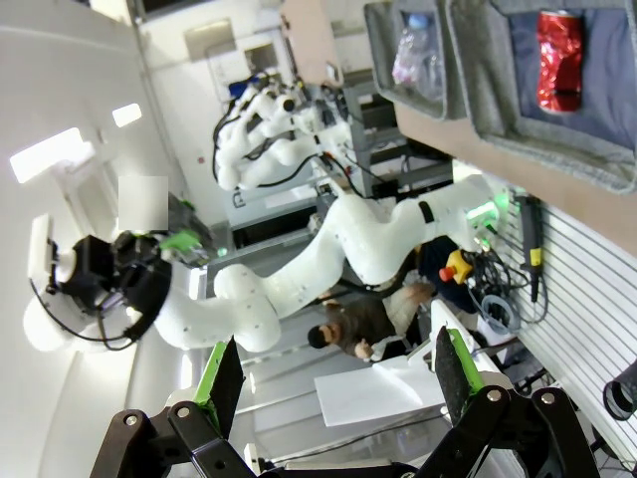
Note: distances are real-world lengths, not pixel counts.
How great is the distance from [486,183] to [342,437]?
9.029 feet

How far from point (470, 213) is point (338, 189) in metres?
1.425

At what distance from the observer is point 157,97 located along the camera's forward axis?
4.922 metres

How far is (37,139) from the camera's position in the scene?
5.847 ft

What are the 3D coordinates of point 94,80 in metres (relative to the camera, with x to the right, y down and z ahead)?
(-2.176, -1.643, 2.806)

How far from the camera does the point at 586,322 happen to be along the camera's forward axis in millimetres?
597

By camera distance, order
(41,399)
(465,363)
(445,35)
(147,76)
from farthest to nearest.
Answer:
(147,76) > (41,399) > (445,35) > (465,363)

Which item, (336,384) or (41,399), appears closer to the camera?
(336,384)

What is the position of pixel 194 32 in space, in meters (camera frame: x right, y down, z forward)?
(-1.878, -3.316, 4.675)

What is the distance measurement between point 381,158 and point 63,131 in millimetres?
2332

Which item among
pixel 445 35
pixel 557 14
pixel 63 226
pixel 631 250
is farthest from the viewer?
pixel 63 226

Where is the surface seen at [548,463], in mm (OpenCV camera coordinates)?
(65, 60, 73)

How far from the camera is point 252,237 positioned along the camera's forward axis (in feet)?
18.032

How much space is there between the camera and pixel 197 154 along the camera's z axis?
5287mm

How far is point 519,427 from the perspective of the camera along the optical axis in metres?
0.086

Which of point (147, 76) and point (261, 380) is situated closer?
point (261, 380)

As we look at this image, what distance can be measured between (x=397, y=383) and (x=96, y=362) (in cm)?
190.1

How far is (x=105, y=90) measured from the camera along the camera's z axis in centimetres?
304.5

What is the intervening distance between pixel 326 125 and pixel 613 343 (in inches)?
65.91

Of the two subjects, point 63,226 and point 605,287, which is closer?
point 605,287

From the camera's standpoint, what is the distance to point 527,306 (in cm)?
82.0

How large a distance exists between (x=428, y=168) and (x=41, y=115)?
264.0cm

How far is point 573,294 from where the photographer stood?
2.057 feet
